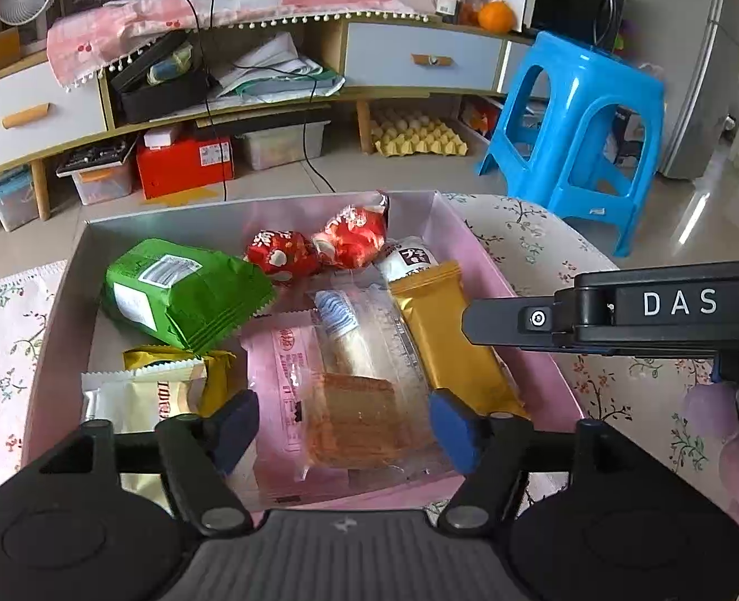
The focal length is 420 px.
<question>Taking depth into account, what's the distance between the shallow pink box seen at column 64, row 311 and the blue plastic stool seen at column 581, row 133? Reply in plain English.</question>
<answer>approx 87.6 cm</answer>
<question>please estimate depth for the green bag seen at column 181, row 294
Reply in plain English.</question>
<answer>About 17.1 cm from the camera.</answer>
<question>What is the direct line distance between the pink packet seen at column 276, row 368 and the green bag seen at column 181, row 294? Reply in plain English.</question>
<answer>Somewhere around 5.5 cm.</answer>
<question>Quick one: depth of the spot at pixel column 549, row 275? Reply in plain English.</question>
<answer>The spot at pixel column 549, row 275 sits about 30.7 cm away.</answer>
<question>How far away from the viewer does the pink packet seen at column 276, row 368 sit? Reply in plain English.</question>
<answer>It's 18.5 cm away.</answer>
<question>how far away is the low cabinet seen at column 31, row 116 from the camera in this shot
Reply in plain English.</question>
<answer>It's roughly 56.6 cm from the lens.</answer>
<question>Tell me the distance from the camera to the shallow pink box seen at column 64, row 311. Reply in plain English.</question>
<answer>17.6 cm from the camera.</answer>
